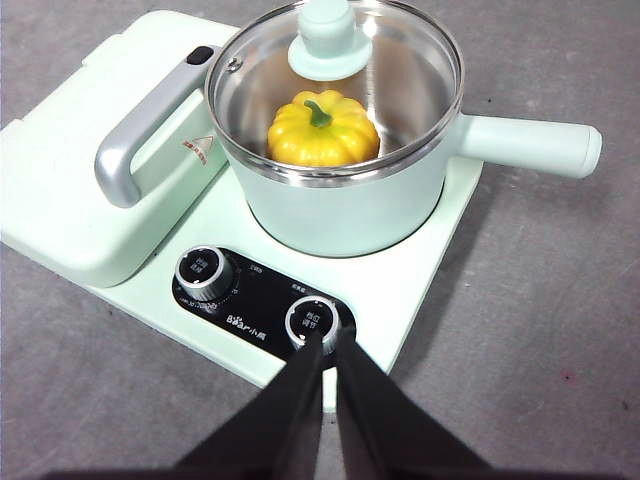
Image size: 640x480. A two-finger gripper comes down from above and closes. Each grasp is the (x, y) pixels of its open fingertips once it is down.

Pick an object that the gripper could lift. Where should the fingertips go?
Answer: [[176, 250], [242, 305]]

